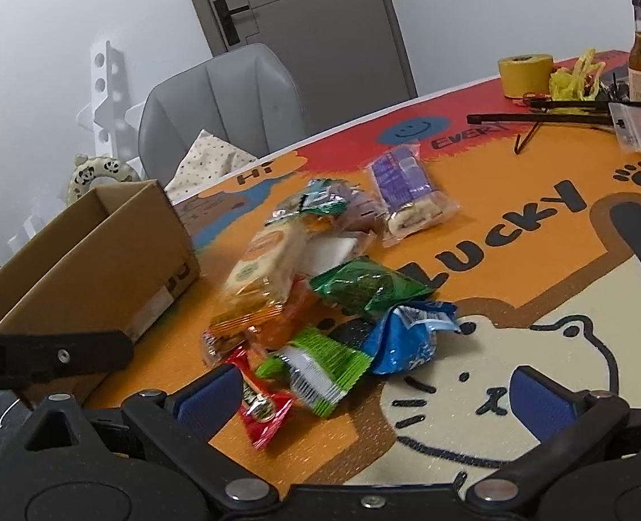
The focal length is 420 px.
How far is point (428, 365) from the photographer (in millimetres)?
221

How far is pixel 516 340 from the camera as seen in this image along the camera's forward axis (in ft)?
0.690

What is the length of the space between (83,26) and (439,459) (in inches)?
84.67

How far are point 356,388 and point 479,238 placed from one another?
0.474 feet

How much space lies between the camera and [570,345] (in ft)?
0.632

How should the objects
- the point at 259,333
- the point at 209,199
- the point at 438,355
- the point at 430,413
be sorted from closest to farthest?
the point at 430,413
the point at 438,355
the point at 259,333
the point at 209,199

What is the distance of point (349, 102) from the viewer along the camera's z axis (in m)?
2.012

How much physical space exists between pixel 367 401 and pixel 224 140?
1.046 m

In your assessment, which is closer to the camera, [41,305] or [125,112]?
[41,305]

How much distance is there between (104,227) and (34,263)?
0.528ft

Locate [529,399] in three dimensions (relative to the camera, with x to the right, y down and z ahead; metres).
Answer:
(0.060, 0.041, 0.109)

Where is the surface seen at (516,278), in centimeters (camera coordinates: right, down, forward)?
(12.3, 1.1, 24.7)

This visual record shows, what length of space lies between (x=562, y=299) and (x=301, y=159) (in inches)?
16.23

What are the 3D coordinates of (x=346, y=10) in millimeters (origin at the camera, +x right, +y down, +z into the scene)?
(92, -1189, 1773)

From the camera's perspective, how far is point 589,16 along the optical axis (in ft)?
2.290

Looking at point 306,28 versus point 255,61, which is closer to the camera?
point 255,61

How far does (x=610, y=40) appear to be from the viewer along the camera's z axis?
67.7cm

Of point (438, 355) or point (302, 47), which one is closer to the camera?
point (438, 355)

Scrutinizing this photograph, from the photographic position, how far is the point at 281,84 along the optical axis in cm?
101.1

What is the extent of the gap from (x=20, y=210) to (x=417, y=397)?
235.8 cm

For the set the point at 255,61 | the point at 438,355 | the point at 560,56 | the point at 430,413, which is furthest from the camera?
the point at 255,61

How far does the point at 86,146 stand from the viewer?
1805 mm

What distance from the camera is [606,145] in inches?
13.21
